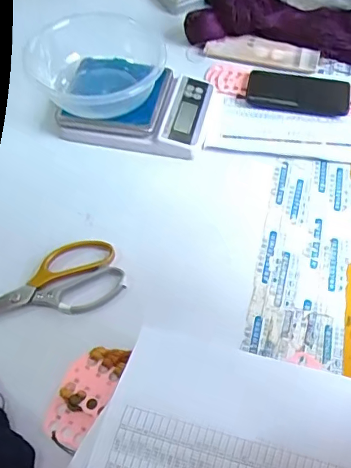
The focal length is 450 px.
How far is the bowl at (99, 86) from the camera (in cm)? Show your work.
Opposite edges: (23, 62), (165, 62)
True size ≈ 21.5 cm
Apparent size = 165 - 23 = 142 px
Depth = focal length × true size / apparent size = 450 × 21.5 / 142 = 68.1 cm
